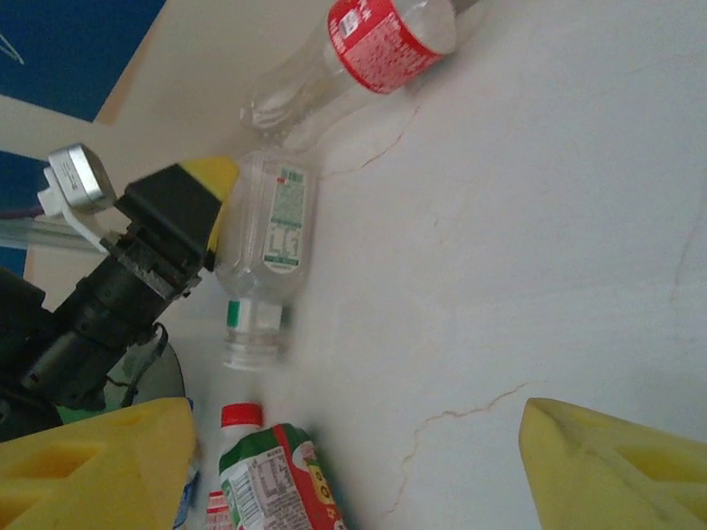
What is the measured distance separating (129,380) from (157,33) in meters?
0.349

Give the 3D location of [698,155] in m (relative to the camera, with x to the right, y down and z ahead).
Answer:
(0.131, -0.042, 0.162)

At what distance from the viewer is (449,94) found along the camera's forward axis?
25.6cm

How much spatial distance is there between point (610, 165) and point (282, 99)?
0.783ft

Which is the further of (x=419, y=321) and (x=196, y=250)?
(x=196, y=250)

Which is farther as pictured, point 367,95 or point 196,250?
point 367,95

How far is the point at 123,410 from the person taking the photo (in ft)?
0.280

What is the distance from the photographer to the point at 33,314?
284 millimetres

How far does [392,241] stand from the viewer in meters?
0.275

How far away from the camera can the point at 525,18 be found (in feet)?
0.735

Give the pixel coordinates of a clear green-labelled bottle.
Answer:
(267, 237)

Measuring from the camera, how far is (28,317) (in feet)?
0.923

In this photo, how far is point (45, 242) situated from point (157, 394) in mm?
408

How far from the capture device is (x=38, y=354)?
0.291 m

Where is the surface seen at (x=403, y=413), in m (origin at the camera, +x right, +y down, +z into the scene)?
(0.030, 0.086, 0.250)

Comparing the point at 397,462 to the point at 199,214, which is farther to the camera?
the point at 199,214

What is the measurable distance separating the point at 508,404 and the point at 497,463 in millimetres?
28

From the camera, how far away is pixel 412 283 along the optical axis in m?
0.258
